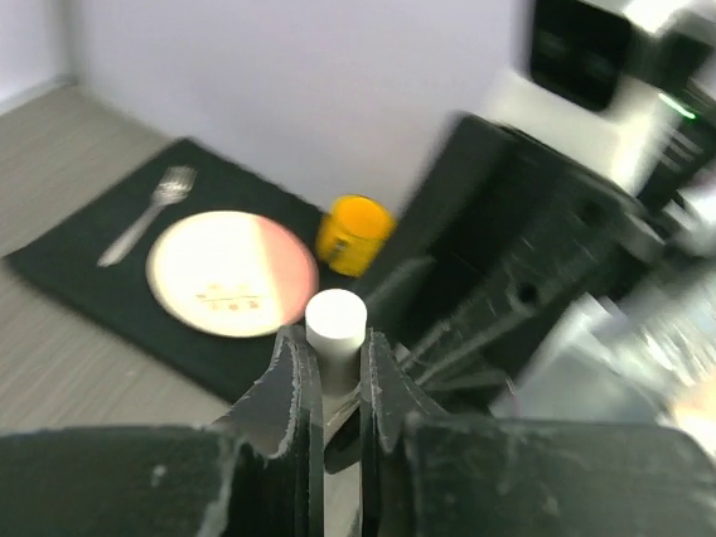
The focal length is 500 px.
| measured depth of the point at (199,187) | 29.1 inches |
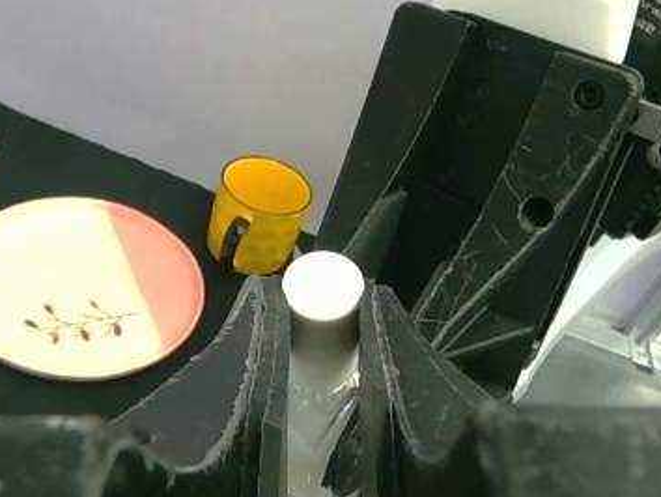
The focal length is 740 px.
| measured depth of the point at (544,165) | 7.2 inches |
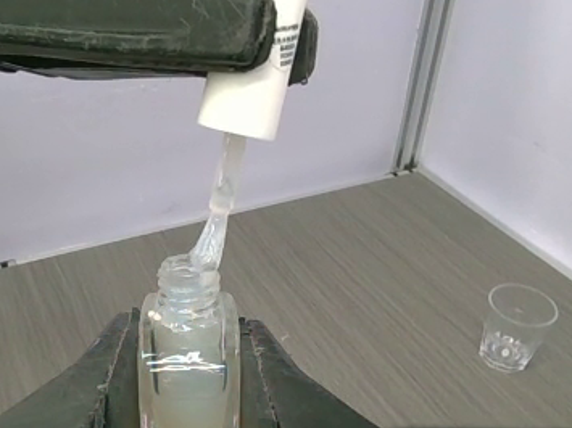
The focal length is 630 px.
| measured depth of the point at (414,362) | 25.9 inches |
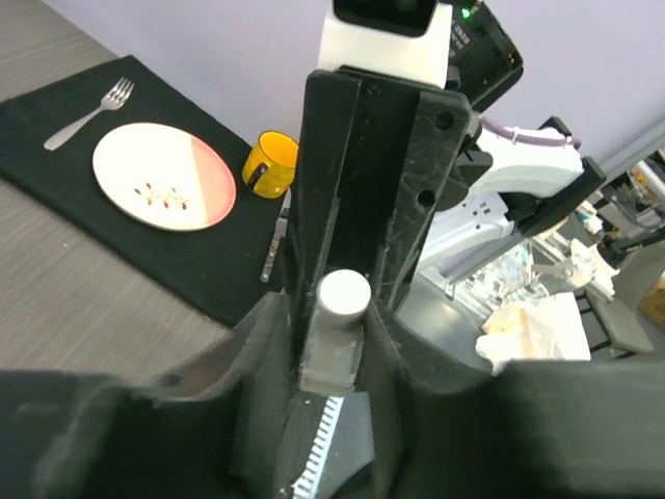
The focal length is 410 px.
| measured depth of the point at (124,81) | 27.0 inches |
